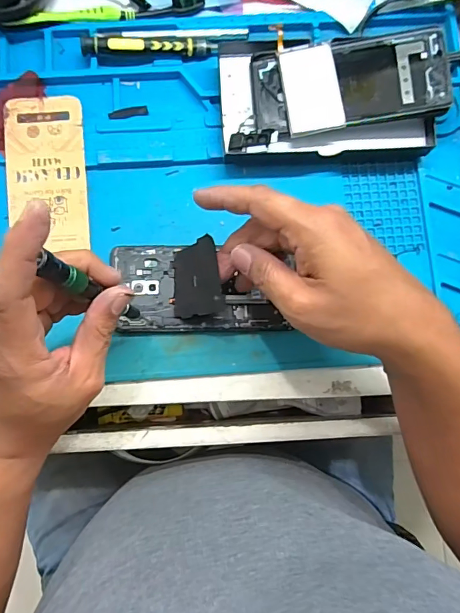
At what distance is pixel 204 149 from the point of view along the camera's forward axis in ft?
1.257

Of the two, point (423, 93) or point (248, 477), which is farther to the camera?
point (423, 93)

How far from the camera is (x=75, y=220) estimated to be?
1.201ft

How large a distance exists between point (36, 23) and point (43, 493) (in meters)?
0.477

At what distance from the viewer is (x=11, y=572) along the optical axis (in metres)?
0.320

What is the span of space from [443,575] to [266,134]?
341mm

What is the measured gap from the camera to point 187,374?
0.354 meters

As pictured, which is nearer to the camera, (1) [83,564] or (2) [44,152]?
(1) [83,564]

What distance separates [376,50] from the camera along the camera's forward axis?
1.268 feet

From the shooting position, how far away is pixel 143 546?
10.89 inches

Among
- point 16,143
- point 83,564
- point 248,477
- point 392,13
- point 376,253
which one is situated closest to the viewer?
point 376,253

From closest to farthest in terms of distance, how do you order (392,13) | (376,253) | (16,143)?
(376,253), (16,143), (392,13)

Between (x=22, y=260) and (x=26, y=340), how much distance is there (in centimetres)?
4.6

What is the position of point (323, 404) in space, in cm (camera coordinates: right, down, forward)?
(8.8, 9.5, 41.3)

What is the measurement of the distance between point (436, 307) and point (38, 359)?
0.236 m

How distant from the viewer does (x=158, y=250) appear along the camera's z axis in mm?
361

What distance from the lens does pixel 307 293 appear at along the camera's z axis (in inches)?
10.17

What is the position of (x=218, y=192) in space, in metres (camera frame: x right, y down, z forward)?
(-0.009, -0.075, 0.290)

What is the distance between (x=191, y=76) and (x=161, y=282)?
7.49 inches

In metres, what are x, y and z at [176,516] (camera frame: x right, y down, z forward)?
(-0.040, 0.153, 0.300)

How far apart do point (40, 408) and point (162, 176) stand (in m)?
0.226

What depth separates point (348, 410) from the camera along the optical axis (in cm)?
41.4

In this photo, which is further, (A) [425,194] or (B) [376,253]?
(A) [425,194]
